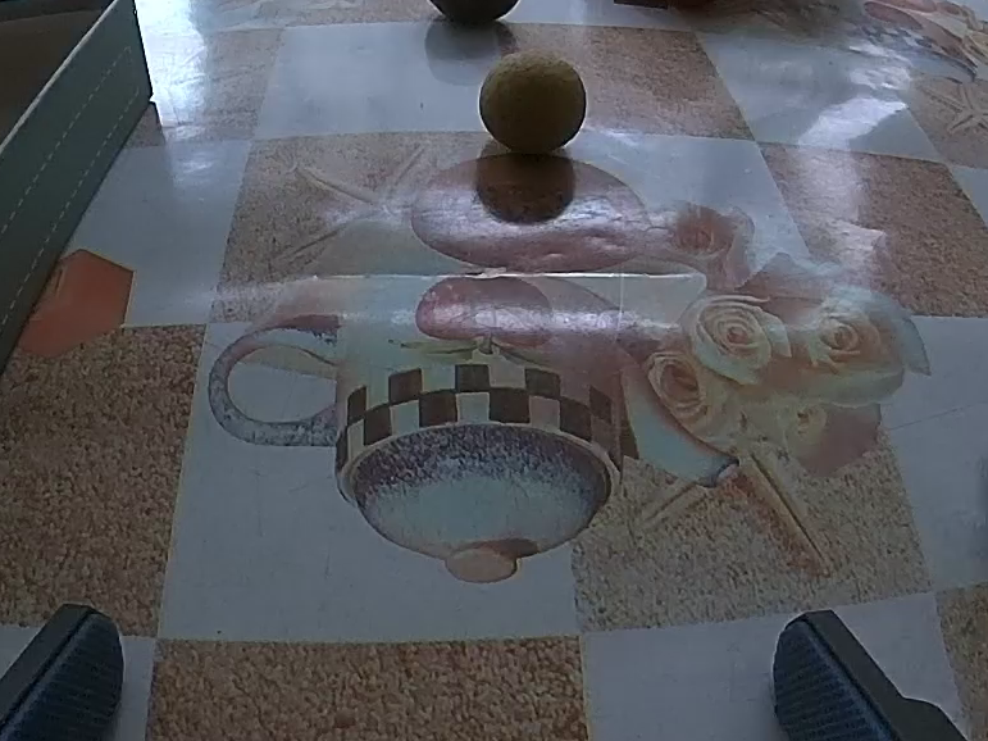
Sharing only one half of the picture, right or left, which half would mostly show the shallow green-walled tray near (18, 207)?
Left.
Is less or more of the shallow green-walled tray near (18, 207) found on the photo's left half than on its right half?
More.
